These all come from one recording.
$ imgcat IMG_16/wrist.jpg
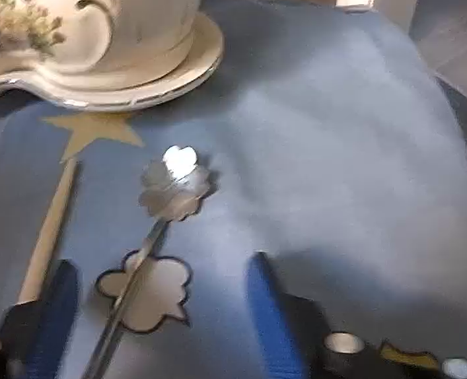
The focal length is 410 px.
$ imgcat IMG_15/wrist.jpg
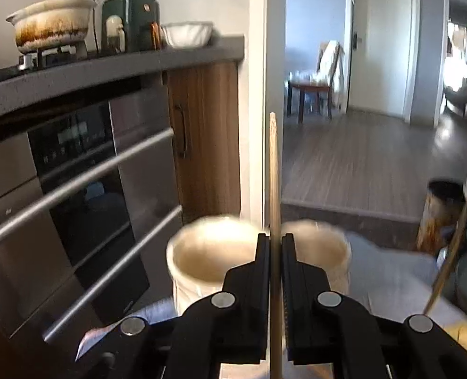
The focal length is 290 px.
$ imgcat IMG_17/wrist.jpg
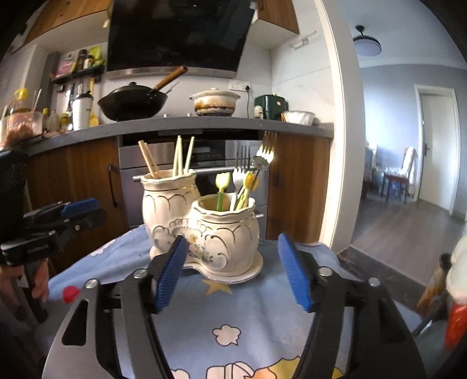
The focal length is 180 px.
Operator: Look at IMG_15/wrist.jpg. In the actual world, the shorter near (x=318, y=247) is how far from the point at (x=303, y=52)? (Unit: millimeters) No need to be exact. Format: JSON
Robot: {"estimate_mm": 3579}
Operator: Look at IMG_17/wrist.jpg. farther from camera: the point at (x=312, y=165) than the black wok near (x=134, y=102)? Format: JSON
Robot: {"estimate": true}
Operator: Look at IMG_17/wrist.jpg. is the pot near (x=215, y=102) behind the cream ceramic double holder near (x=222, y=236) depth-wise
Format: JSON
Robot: {"estimate": true}
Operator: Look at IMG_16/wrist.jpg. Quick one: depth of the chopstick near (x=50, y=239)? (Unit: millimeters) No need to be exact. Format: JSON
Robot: {"estimate_mm": 137}
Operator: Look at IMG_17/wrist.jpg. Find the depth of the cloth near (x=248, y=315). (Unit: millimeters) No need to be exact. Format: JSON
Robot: {"estimate_mm": 181}
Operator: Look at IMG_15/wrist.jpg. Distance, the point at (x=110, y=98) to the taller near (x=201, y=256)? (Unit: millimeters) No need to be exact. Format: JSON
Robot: {"estimate_mm": 487}
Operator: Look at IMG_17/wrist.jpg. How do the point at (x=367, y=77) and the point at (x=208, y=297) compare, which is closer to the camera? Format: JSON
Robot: {"estimate": "point at (x=208, y=297)"}
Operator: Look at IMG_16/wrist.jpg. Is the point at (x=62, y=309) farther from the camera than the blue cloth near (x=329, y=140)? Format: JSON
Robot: {"estimate": false}
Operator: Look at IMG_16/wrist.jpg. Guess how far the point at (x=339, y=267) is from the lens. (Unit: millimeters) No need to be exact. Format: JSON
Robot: {"estimate_mm": 139}
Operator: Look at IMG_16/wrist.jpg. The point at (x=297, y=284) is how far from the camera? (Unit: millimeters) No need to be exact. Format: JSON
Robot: {"estimate_mm": 134}
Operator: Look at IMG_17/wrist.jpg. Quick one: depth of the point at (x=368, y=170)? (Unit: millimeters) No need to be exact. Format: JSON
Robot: {"estimate_mm": 2206}
